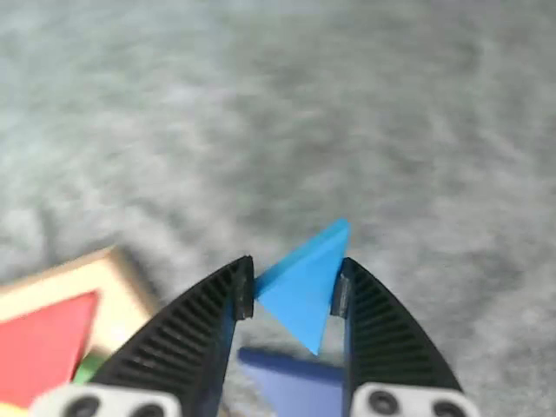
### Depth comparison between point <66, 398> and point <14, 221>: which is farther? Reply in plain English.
Point <14, 221> is deeper.

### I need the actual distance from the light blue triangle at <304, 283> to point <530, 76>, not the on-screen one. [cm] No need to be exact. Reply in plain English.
9 cm

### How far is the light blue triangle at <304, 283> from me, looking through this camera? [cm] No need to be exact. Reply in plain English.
11 cm from the camera.

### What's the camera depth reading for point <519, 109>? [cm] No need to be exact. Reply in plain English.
Approximately 11 cm.

